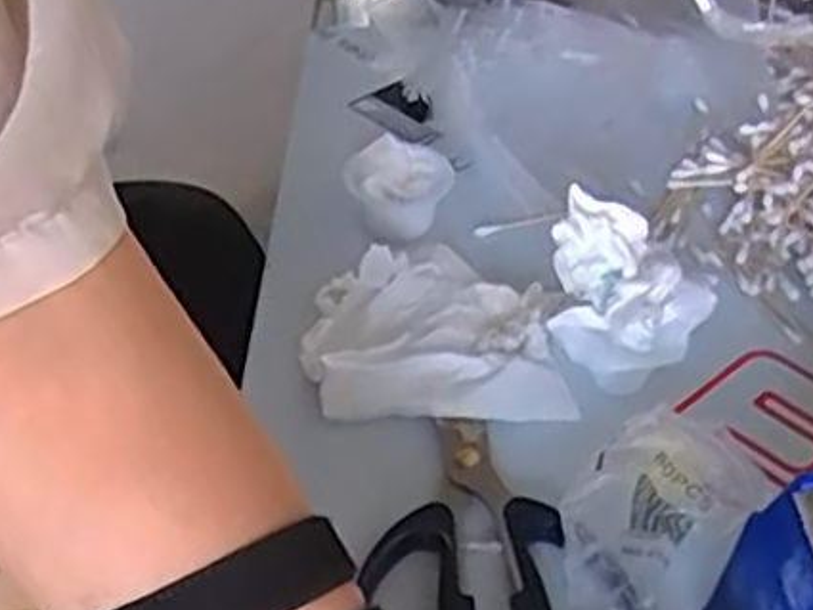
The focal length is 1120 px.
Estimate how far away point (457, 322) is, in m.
0.490
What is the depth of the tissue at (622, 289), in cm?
50.1
